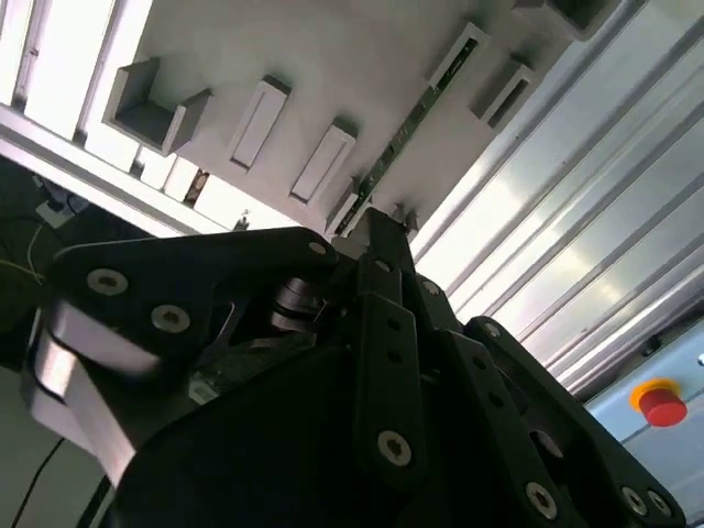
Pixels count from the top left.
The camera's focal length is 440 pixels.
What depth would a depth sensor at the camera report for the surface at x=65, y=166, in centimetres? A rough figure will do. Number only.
30
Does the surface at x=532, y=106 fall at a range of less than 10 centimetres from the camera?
Nope
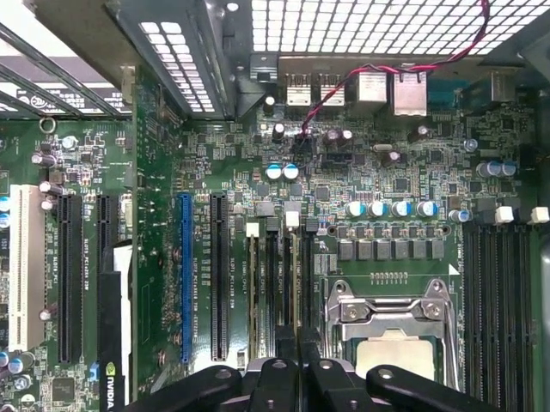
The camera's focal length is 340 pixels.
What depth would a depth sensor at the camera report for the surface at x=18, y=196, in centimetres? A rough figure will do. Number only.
17
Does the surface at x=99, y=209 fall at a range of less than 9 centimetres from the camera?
Nope
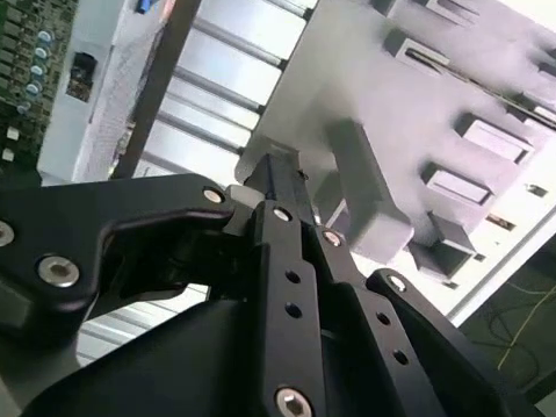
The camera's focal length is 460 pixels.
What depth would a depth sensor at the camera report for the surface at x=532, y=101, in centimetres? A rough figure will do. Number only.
36
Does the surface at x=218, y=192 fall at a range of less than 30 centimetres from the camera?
Yep
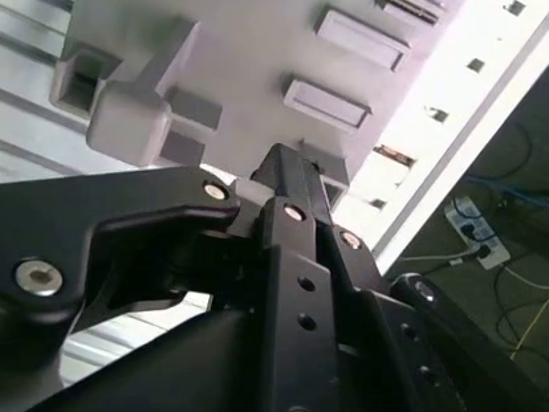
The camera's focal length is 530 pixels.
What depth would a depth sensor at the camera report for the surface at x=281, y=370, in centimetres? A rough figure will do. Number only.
7
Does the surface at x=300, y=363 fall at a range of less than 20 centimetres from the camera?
Yep
